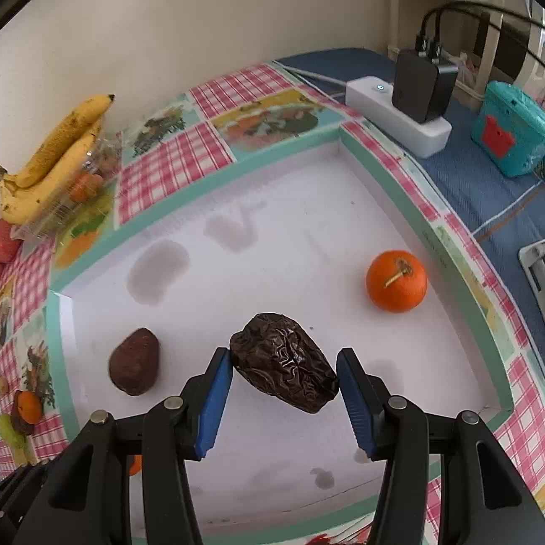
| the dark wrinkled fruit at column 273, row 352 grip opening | 3.3 cm |
